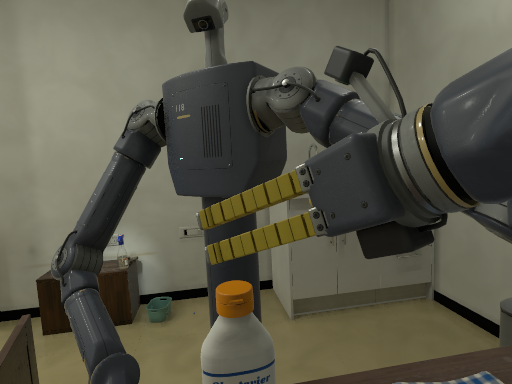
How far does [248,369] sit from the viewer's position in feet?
1.027

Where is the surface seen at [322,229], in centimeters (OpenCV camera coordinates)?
(4.2, 2.4, 19.5)

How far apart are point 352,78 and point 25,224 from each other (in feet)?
9.343

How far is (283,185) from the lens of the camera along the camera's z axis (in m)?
0.211

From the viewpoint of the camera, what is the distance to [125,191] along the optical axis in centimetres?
85.8

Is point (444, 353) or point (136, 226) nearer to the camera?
point (444, 353)

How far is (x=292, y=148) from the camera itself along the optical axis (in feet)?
8.765

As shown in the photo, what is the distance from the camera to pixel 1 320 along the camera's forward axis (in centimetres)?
238.3

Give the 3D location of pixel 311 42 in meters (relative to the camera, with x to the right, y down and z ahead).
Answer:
(0.475, -1.280, 2.616)

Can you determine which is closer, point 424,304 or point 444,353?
point 444,353

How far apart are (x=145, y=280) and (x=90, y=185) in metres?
0.891

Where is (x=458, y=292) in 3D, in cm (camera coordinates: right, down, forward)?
(142.7, 70.8, 215.3)

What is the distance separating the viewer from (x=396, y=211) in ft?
0.544

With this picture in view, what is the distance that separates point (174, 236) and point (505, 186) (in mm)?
2583

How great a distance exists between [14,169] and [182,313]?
1.680 metres

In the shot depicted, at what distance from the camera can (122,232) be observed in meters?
2.489

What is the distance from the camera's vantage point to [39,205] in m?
2.365

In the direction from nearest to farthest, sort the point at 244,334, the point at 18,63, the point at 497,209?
the point at 244,334 < the point at 497,209 < the point at 18,63

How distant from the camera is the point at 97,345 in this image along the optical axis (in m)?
0.641

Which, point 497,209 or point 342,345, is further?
point 342,345

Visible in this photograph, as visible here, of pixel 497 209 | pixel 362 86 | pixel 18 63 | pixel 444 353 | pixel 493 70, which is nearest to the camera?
pixel 493 70

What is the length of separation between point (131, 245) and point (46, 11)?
1.865 meters

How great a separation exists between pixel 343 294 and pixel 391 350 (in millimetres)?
554
